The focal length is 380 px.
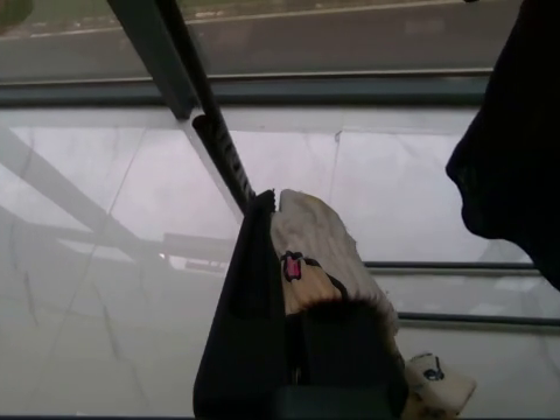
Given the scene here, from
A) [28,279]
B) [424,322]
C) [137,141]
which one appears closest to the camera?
[424,322]

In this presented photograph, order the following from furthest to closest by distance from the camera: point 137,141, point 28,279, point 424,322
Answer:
point 137,141
point 28,279
point 424,322

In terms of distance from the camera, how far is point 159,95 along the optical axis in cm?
151.2

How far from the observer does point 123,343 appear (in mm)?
1098

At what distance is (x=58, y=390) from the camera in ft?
3.454

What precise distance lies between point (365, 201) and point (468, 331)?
45.0 centimetres

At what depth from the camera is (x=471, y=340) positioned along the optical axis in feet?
3.297

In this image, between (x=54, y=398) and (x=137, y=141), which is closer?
(x=54, y=398)

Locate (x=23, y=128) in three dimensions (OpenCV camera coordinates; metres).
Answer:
(-1.170, -0.372, 1.618)

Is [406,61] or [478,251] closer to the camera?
[478,251]

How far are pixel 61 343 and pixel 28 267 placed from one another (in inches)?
13.14

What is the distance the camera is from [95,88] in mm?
1584

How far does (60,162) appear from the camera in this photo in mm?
1486

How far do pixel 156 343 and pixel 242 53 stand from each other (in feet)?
3.338

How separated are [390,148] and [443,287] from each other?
1.557 feet

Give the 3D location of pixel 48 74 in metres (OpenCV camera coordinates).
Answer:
(-1.010, -0.595, 1.556)

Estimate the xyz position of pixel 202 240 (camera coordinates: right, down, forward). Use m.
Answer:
(-0.259, 0.102, 1.232)

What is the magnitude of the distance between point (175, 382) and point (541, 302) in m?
0.985

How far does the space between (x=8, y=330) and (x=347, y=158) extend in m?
1.260

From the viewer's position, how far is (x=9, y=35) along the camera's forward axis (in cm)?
138.4

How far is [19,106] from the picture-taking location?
169.6 cm

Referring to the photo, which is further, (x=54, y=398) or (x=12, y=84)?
(x=12, y=84)

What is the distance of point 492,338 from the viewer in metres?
1.001
